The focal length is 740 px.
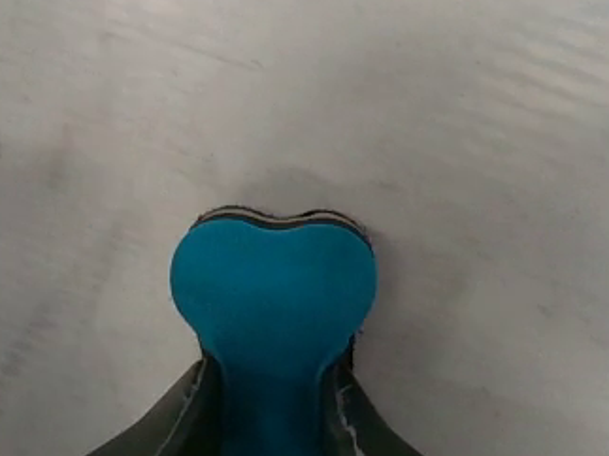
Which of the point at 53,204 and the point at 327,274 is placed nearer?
the point at 327,274

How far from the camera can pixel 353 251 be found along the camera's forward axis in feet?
0.439

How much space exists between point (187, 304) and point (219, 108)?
2.01 inches

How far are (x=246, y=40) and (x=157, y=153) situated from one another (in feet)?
0.107

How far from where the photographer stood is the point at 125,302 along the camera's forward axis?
0.583 ft

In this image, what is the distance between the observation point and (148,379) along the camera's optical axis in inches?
6.97

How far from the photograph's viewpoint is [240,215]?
13.8 cm

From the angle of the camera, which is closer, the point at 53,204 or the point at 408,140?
the point at 408,140

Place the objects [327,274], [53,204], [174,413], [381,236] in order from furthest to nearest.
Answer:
[53,204], [381,236], [327,274], [174,413]

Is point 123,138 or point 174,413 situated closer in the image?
point 174,413

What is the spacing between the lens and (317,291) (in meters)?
0.134

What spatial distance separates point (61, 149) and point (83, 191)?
0.038 ft

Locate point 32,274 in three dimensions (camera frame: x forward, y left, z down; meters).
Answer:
(0.187, 0.069, 0.012)

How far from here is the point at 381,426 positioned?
0.349 ft

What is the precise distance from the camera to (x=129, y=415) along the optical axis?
180 mm

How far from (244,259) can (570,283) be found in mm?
63

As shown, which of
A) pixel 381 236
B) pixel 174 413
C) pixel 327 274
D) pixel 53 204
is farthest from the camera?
pixel 53 204

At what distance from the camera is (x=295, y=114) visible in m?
0.160

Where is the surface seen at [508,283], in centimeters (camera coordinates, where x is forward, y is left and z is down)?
(14.7, -4.1, 1.1)

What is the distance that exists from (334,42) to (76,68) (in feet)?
0.210

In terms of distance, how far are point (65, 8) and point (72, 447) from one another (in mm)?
108

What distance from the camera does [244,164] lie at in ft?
0.541

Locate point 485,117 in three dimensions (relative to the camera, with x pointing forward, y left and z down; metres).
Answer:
(0.147, -0.035, -0.021)
